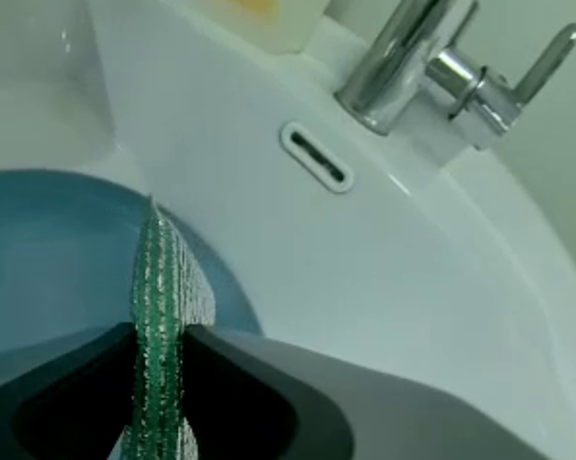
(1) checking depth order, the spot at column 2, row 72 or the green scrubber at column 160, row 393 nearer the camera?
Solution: The green scrubber at column 160, row 393.
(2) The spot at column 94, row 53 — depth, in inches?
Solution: ~8.0in.
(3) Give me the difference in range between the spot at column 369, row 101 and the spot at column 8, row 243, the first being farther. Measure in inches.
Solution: ~2.8in.
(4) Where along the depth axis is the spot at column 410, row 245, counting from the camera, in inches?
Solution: ~7.0in.
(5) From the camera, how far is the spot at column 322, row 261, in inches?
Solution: ~7.6in.
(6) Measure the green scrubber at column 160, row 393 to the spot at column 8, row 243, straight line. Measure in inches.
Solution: ~5.4in.
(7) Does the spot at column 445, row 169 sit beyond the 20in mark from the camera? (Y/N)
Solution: N.
